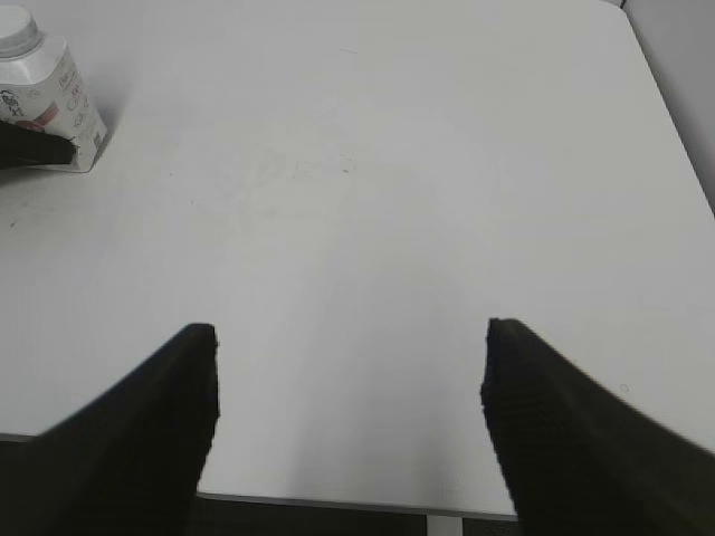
Left or right: which way must the jaws travel to line up with the cap at [20, 36]?
left
Find the gripper displacement, left-right and up-down in the camera view, that aligns it with the bottle at [43, 97].
left by 0.213 m and up by 0.009 m
Should the gripper go up or down in the onboard camera view so it's aimed squarely at the cap at [20, 36]?
up
Robot, how far forward along the approach axis is the cap at [20, 36] from your fingertips?
0.293 m
With 0.13 m more along my pointing direction, would I still be short of the bottle at [43, 97]? True or false?
true
